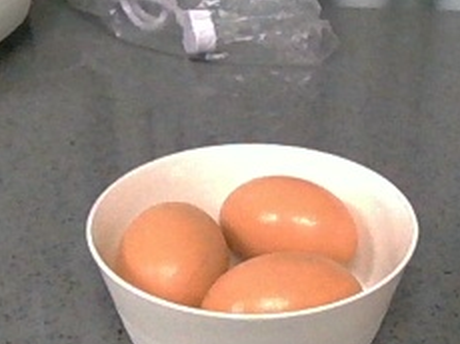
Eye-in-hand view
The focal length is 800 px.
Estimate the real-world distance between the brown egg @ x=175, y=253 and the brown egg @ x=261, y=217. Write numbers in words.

four centimetres

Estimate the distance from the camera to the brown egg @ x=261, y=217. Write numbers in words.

thirty-one centimetres

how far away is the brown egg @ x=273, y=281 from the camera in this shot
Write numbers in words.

twenty-seven centimetres

